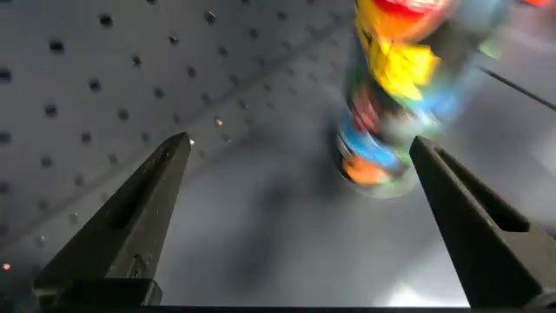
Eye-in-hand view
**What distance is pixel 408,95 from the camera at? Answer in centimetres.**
14.3 cm

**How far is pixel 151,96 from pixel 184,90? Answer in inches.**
0.9 in

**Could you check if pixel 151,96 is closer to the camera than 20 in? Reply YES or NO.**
YES

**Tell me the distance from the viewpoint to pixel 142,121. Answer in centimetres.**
19.1 cm

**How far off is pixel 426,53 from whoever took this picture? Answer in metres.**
0.123 m

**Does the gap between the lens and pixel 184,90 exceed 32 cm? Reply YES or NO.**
NO

